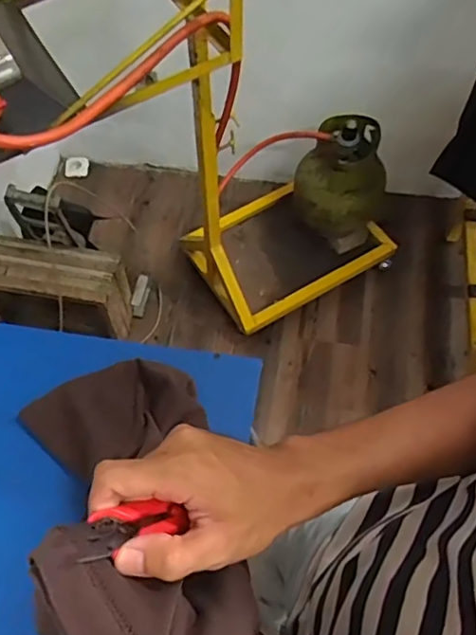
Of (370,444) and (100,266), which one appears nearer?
(370,444)

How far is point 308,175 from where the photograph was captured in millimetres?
1659

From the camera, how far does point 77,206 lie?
1602mm

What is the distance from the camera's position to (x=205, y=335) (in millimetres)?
1755

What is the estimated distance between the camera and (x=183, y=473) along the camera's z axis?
287 mm

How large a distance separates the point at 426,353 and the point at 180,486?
1.576 meters

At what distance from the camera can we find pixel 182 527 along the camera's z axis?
302 millimetres

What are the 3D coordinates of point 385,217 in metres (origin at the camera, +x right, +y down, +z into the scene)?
(0.456, -0.306, 1.863)

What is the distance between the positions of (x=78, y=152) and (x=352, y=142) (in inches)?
40.06

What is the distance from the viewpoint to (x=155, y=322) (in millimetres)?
1777

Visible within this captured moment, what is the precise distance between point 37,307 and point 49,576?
1.551 metres

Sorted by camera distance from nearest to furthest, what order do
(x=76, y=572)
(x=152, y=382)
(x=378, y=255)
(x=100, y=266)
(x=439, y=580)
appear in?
(x=76, y=572), (x=439, y=580), (x=152, y=382), (x=100, y=266), (x=378, y=255)

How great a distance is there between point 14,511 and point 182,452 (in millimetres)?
617

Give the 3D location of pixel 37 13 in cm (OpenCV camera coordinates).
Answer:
(-36.5, -54.3, 105.4)

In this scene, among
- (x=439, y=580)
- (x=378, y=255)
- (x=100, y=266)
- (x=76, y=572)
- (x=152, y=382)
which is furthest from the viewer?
(x=378, y=255)

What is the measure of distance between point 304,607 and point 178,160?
5.825 ft

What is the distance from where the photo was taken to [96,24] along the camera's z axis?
108.0 cm

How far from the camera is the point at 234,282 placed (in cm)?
165.1

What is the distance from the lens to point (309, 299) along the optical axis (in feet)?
5.733

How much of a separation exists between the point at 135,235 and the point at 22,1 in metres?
0.818

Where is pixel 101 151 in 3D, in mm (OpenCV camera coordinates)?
(-495, -589, 2067)
